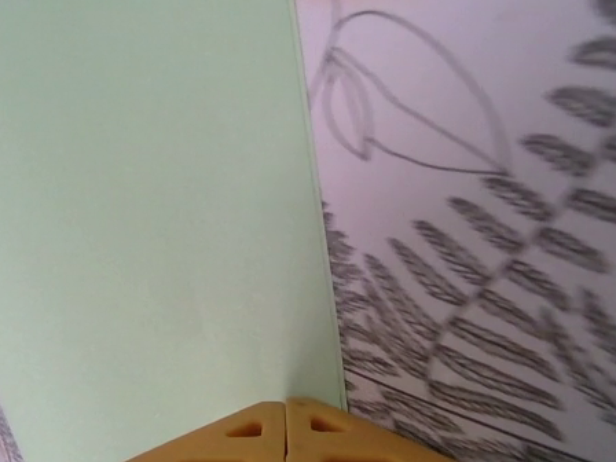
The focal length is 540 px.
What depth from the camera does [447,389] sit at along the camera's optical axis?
2.72 inches

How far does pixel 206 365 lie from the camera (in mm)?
105

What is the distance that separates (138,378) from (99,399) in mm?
33

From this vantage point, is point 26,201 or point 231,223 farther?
point 26,201

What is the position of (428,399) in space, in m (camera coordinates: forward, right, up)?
(0.072, 0.016, -0.022)

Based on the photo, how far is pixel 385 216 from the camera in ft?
0.222

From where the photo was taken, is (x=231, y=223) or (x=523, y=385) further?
(x=231, y=223)

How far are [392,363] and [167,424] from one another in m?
0.075

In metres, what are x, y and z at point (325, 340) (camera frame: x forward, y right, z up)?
(0.082, 0.003, -0.016)

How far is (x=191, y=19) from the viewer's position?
78 mm

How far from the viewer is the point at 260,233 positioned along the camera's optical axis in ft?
0.272

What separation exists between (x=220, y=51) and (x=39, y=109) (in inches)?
2.60

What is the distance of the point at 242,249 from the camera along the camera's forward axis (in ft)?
0.285

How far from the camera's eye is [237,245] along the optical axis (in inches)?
3.43

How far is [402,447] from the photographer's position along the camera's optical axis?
74 millimetres

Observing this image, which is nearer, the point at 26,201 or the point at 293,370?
the point at 293,370

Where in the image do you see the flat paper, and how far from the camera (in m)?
(105, 176), 0.109 m

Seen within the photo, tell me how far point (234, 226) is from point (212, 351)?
2.9 cm
